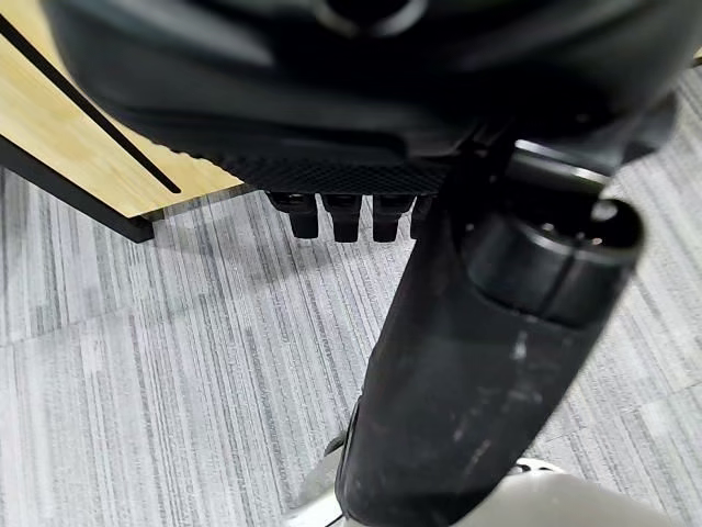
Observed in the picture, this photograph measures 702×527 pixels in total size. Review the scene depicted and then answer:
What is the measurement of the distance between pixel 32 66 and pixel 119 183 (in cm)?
21.2

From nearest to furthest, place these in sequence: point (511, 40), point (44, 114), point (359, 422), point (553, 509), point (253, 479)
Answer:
1. point (511, 40)
2. point (359, 422)
3. point (553, 509)
4. point (44, 114)
5. point (253, 479)

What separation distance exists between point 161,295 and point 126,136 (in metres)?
0.320

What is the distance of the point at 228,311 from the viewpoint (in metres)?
0.651

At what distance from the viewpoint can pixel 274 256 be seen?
679mm

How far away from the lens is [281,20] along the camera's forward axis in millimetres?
38

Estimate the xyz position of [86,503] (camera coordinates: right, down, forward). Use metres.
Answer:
(-0.481, 0.389, 0.566)

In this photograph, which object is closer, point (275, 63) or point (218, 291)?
point (275, 63)

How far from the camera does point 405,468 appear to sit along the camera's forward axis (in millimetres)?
77

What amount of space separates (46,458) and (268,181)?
2.704 feet

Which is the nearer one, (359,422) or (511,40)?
(511,40)

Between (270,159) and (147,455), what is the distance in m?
0.718

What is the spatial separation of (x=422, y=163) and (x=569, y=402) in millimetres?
664

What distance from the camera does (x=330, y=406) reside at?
0.595 meters

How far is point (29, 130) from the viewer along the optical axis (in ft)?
1.322

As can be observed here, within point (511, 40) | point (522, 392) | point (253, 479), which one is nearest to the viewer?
point (511, 40)

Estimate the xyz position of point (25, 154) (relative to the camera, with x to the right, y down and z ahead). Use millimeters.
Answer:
(-442, -158, 428)

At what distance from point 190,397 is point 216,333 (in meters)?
0.121

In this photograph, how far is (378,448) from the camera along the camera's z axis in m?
0.080

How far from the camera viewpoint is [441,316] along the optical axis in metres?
0.062

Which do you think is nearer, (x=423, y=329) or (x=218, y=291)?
(x=423, y=329)

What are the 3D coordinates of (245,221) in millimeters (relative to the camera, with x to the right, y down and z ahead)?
(-256, -116, 704)

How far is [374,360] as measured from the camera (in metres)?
0.081
